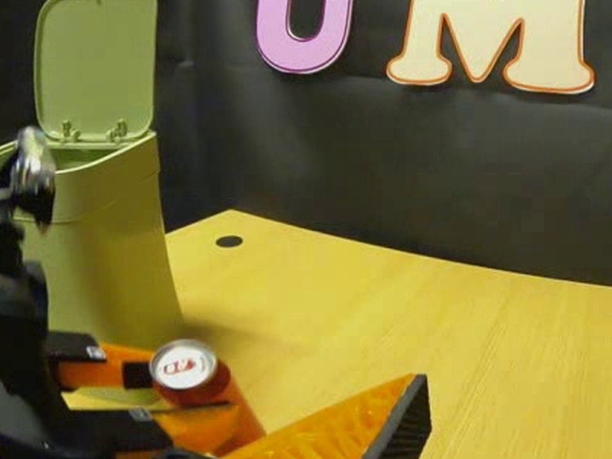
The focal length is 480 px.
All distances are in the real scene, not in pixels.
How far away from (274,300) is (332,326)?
4.38 inches

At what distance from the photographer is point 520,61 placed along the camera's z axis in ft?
2.077

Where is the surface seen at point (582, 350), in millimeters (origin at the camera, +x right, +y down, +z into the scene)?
(316, 171, 481)

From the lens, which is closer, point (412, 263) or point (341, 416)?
point (341, 416)

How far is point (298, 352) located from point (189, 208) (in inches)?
29.21

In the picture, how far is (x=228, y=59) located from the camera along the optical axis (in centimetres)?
98.4

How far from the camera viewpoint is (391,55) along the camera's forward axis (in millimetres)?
761

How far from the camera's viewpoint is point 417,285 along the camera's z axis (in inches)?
27.14

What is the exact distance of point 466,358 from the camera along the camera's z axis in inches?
19.87

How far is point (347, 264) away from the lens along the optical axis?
2.544 ft

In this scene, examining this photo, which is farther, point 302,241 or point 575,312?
point 302,241

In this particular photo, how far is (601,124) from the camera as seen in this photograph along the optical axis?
0.585 meters

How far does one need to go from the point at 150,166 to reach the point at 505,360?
46.5cm

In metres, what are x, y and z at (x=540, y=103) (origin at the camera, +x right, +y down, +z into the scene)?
(0.345, -0.223, 0.633)

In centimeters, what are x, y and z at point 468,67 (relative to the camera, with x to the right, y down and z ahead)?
(24.2, -29.6, 68.5)

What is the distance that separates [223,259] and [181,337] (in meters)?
0.245

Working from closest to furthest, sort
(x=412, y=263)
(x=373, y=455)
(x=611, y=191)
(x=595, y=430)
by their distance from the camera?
1. (x=373, y=455)
2. (x=595, y=430)
3. (x=611, y=191)
4. (x=412, y=263)

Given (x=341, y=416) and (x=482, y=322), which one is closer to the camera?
(x=341, y=416)

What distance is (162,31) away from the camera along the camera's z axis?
1129 mm

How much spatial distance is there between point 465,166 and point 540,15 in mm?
306

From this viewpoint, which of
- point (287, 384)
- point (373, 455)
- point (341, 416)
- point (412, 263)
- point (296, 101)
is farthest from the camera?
point (296, 101)

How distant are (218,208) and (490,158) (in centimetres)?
66.1

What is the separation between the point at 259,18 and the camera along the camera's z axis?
0.913 m
